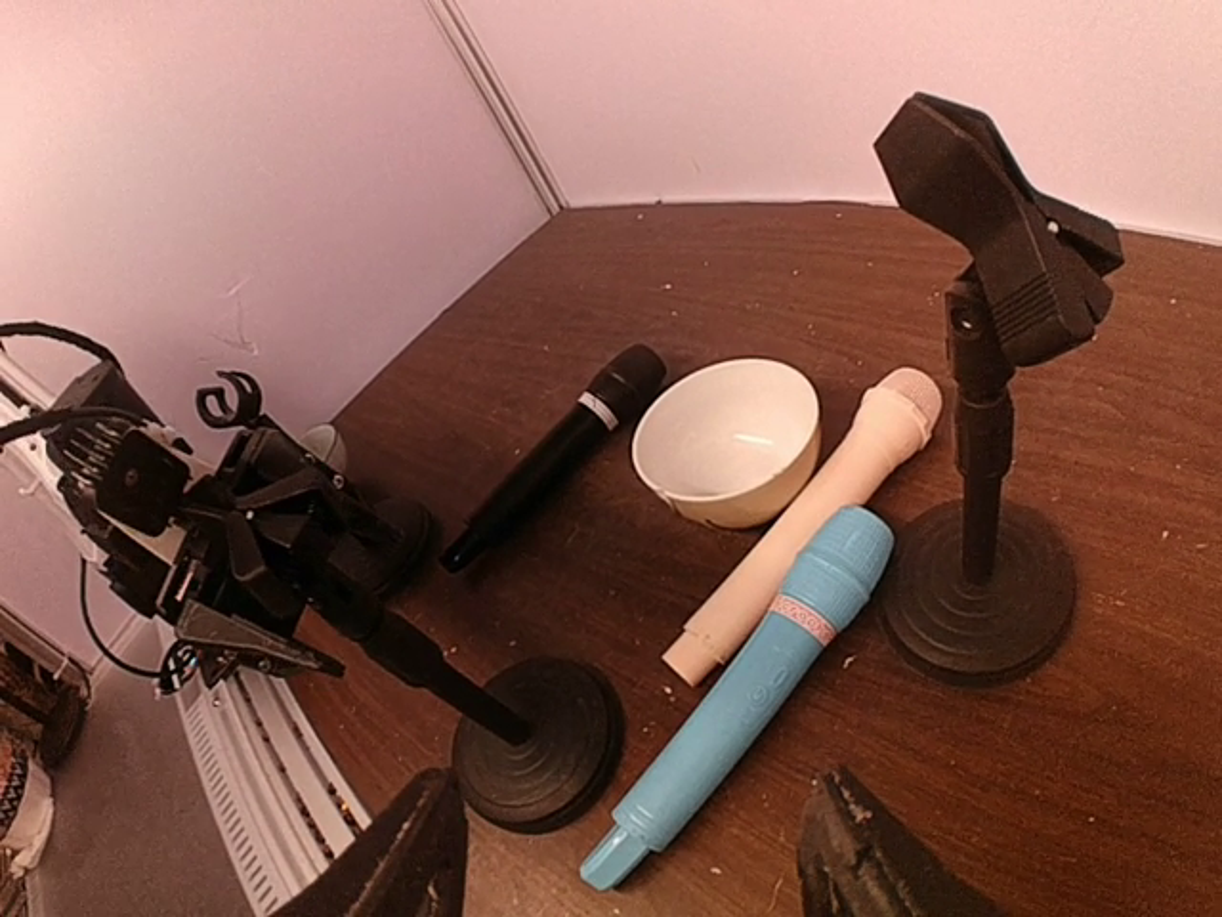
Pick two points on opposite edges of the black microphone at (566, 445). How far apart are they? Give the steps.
Actual span ≈ 23.5 cm
Opposite edges: (445, 567), (657, 355)
Apparent span = √((657 − 445)² + (567 − 355)²) = 300 px
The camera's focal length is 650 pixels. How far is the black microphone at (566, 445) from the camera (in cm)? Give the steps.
Distance from the camera = focal length × actual span / apparent span = 650 × 23.5 / 300 = 50.9 cm
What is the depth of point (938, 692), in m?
0.28
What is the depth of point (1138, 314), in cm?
36.6
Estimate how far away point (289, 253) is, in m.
0.76
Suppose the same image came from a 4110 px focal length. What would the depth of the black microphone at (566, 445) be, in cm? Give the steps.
Distance from the camera = focal length × actual span / apparent span = 4110 × 23.5 / 300 = 321.9 cm
